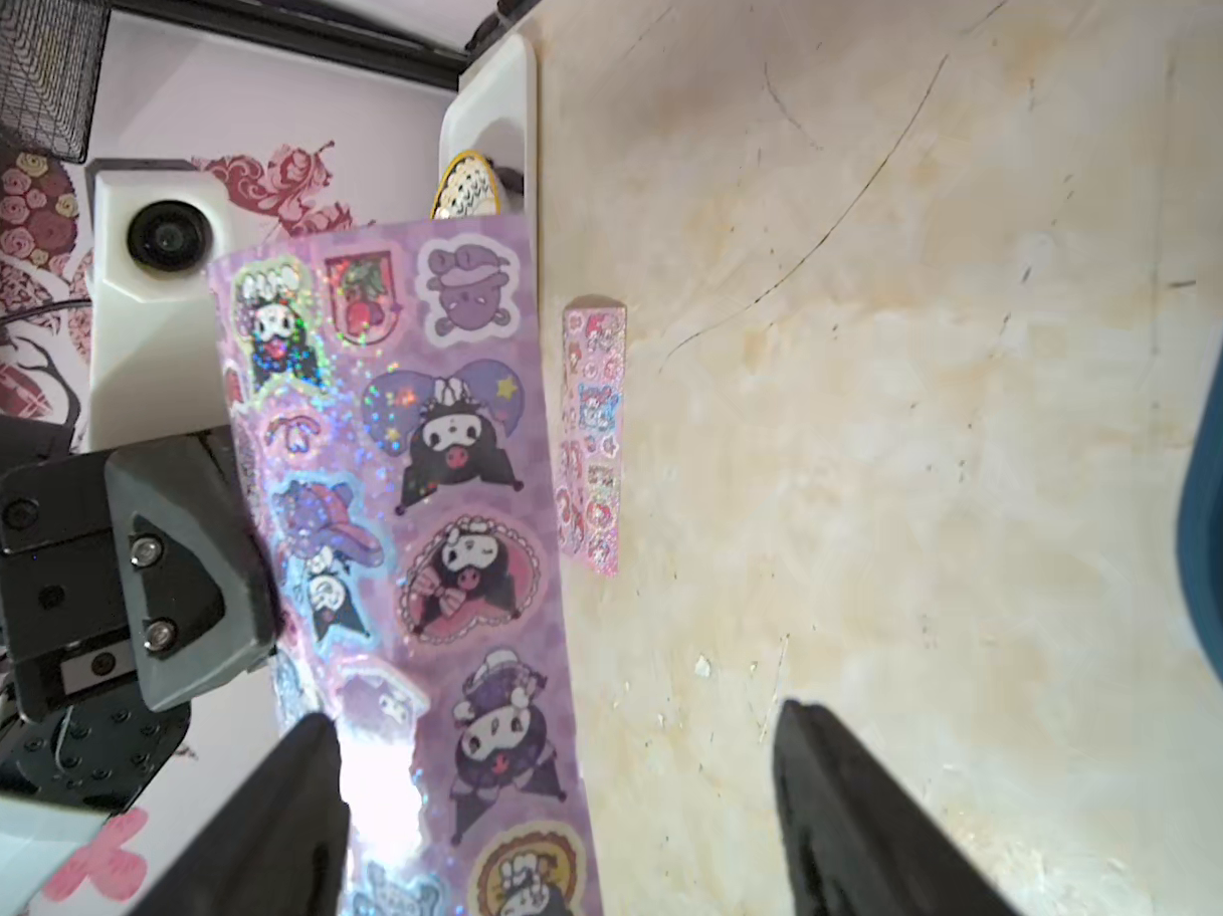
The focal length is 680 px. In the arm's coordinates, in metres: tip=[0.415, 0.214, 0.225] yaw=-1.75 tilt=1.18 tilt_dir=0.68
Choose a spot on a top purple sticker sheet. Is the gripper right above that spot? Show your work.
Top purple sticker sheet: at (380, 326)
Going straight down, the gripper lands at: (1204, 623)
Gap right in the picture ≈ -0.028 m
Gap up in the picture ≈ 0.060 m
Picture right, in the arm's axes = (cos(yaw), sin(yaw)) = (cos(-1.75), sin(-1.75)) = (-0.178, -0.984)
Picture up, in the arm's axes = (-sin(yaw), cos(yaw)) = (0.984, -0.178)
Move = gap right × picture right + gap up × picture up = -0.028 × (-0.178, -0.984) + 0.060 × (0.984, -0.178) = (0.064, 0.017) m
Target = tip + move = (0.415, 0.214) + (0.064, 0.017) = (0.479, 0.231) m
Distance to move = √(0.064² + 0.017²) = 0.066 m
Lined up (within 0.02 m)? 0.066 ≥ 0.02, so no
